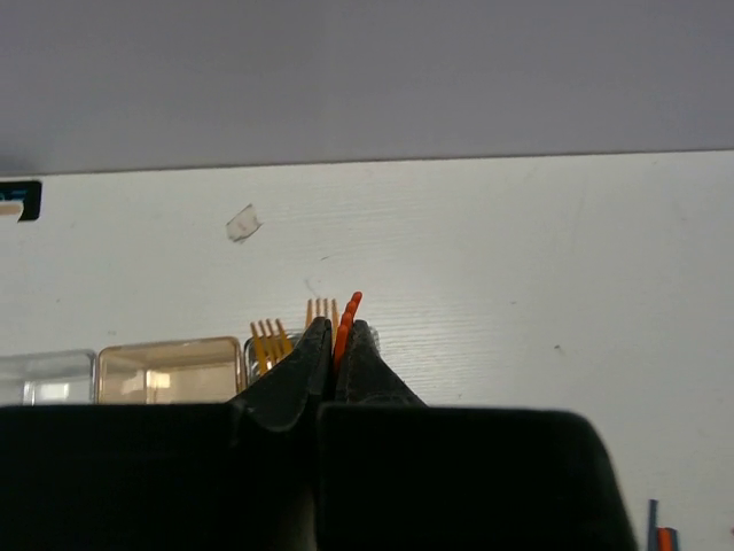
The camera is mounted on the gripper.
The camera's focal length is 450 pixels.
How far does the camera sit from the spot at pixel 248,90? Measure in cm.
28.4 centimeters
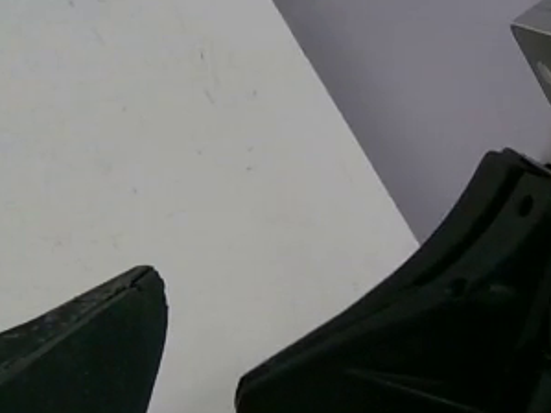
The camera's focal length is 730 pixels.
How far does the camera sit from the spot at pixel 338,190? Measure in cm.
70.3 centimeters
